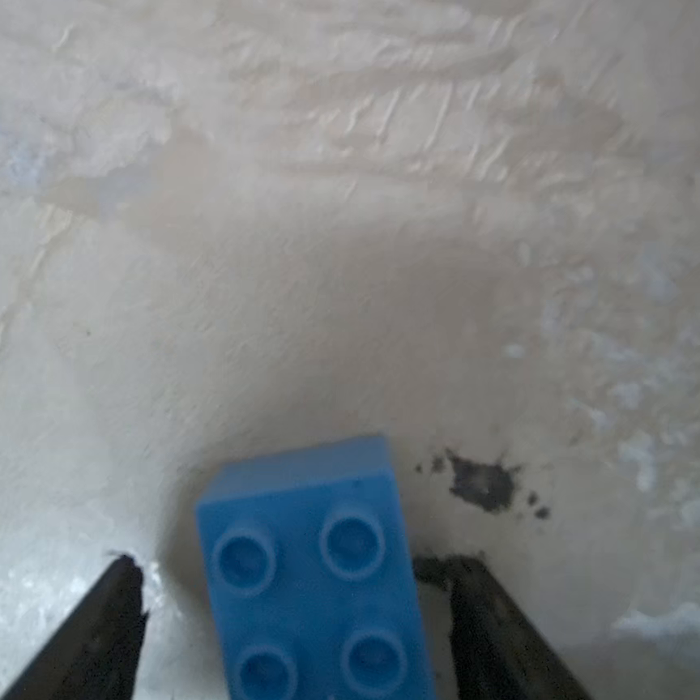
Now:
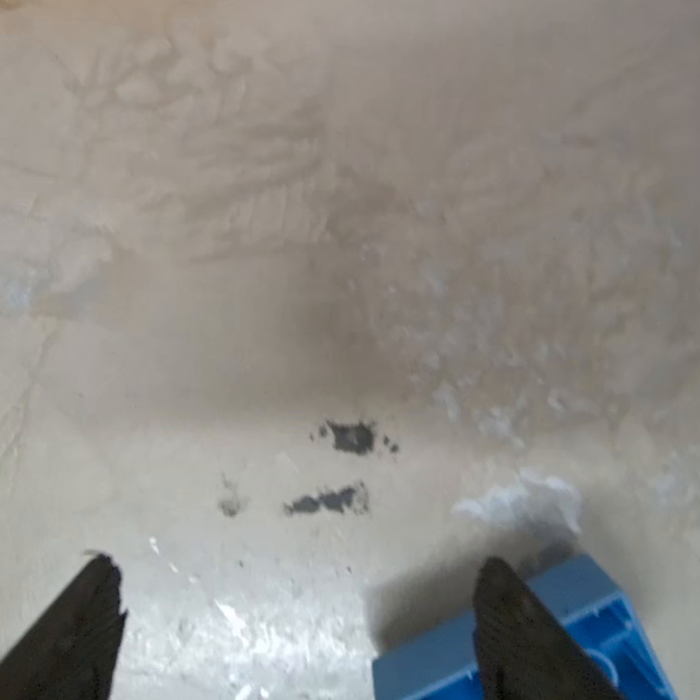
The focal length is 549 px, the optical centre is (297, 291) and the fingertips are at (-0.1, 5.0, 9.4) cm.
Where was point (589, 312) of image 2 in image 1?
out of view
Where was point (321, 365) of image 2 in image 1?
[455, 364]
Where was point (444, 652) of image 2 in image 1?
out of view
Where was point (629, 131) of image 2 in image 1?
out of view
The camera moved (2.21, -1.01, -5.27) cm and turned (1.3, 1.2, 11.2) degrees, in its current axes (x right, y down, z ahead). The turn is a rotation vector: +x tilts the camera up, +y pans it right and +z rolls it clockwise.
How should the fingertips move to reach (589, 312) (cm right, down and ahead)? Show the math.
Same point in image 1: out of view, so can't triangulate
Depth ≈ 14.8 cm
Right of the camera = (x − centre x) × depth / focal length = (589 − 297) × 14.8 / 549 = 7.9 cm
Down from the camera = (y − centre y) × depth / focal length = (312 − 291) × 14.8 / 549 = 0.6 cm
From the fingertips = (right, down, depth) − fingertips = (7.9, 0.6, 14.8) − (-0.1, 5.0, 9.4) = (8.0, -4.4, 5.4) cm
Would closing now pinch that exact spot? no
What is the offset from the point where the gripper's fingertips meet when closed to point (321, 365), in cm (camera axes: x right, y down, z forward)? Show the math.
Same point in image 1: (455, 364)
Lens distortion: small
Corrected for the turn = (455, 364) rotated by (-1.3, -1.2, -11.2) degrees = (455, 345)
Disparity in x = 455 − 321 = 134 px
Pixels from centre = 455 − 297 = 158 px
Depth = (focal length × move right − pixels from centre × move ahead) / disparity = (549 × 2.21 − 158 × (-5.27)) / 134 = (1213.29 − (-832.66)) / 134 = 2045.95 / 134 = 15.3 cm
Right of the camera ≈ 0.7 cm
Down from the camera ≈ 1.9 cm
From the fingertips = (right, down, depth) − fingertips = (0.7, 1.9, 15.3) − (-0.1, 5.0, 9.4) = (0.8, -3.1, 5.9) cm
Would closing now pinch that exact spot? no
